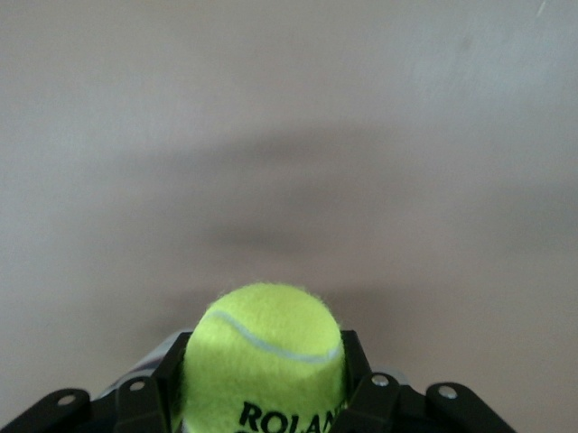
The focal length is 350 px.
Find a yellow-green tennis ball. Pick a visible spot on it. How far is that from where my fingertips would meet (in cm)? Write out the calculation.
Where the fingertips would meet: pixel (268, 345), depth ≈ 16.4 cm
Yellow-green tennis ball: pixel (264, 364), depth ≈ 11.2 cm
Forward = object depth − fingertip depth = 11.2 − 16.4 = -5.2 cm
Right of the fingertips ≈ 0.2 cm
Down from the fingertips ≈ -1.3 cm
Straight-line distance = √(forward² + right² + down²) = √((-5.2)² + 0.2² + (-1.3)²) = 5.4 cm
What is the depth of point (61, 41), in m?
0.382
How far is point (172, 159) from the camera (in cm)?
39.4
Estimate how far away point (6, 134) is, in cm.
43.6
